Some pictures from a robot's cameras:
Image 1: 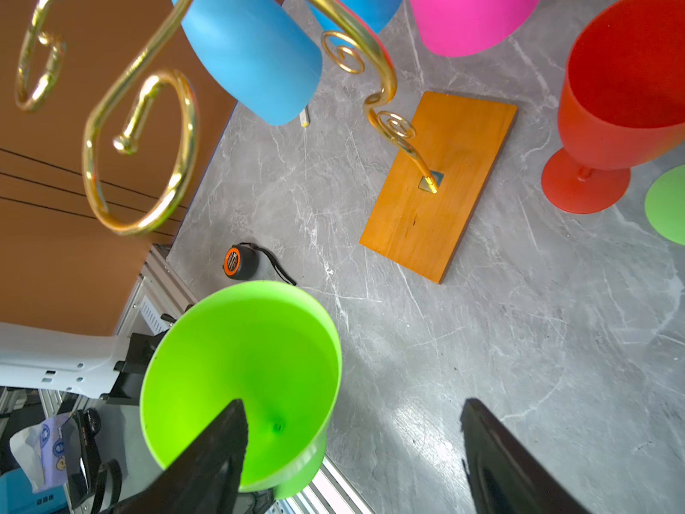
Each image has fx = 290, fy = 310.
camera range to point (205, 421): 185 mm.
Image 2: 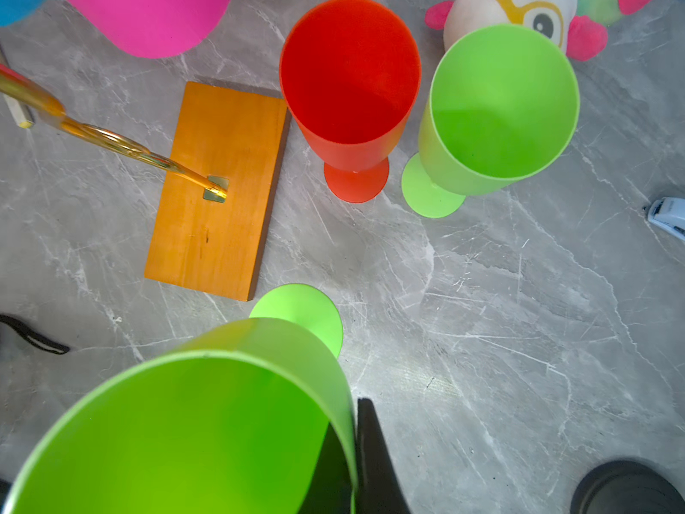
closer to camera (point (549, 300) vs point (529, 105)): Point (529, 105).
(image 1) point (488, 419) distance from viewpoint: 79 mm.
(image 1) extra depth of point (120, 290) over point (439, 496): 375 mm.
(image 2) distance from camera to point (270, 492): 119 mm.
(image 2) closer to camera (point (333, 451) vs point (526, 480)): Point (333, 451).
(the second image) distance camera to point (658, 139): 300 mm.
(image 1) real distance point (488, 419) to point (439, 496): 327 mm.
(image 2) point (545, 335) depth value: 307 mm.
